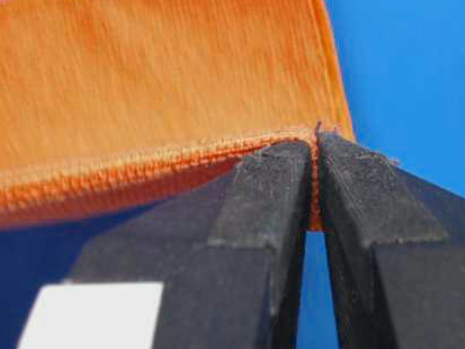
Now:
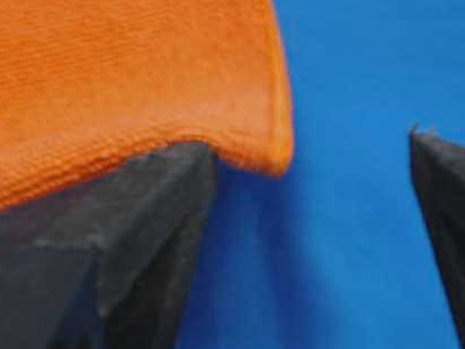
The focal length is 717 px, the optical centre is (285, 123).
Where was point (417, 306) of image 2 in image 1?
out of view
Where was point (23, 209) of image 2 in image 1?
on the gripper
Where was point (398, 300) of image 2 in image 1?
out of view
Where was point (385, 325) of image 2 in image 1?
out of view
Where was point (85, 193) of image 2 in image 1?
on the gripper
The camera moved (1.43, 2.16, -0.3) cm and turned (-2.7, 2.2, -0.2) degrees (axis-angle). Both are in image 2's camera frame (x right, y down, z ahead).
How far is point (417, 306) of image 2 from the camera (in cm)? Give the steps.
In image 1: out of view, so can't triangulate
Depth: about 21.1 cm
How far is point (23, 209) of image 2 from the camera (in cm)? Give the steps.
In image 1: it moves with the camera, so can't triangulate
Depth: about 9.6 cm
